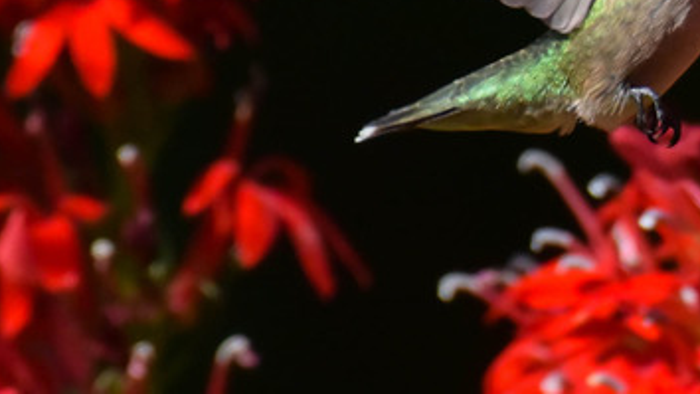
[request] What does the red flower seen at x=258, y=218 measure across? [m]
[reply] 0.031
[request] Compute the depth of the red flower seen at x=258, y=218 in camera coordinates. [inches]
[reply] 17.6
